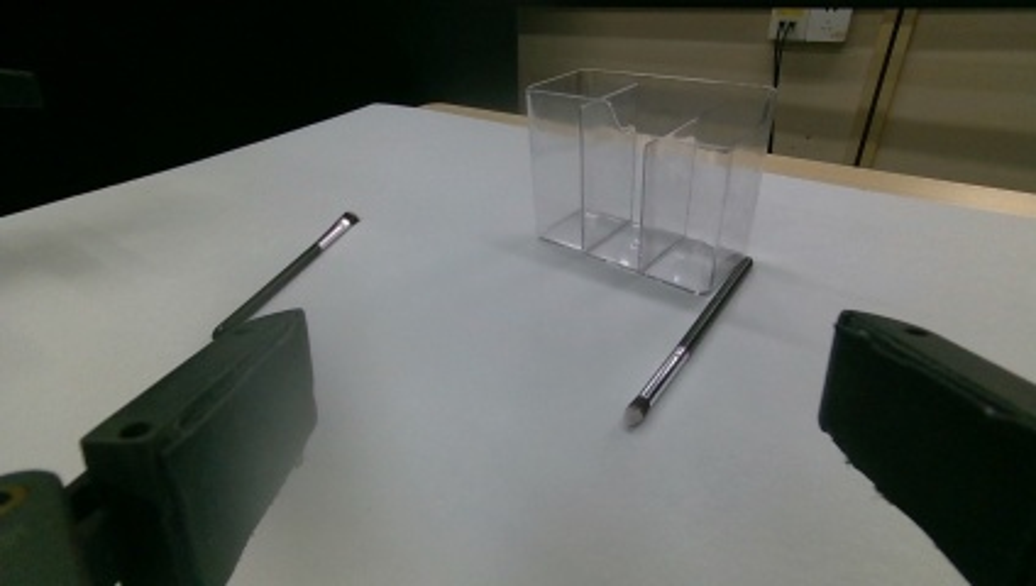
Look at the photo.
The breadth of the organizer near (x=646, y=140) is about 5 inches.
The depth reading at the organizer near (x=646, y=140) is 11 inches.
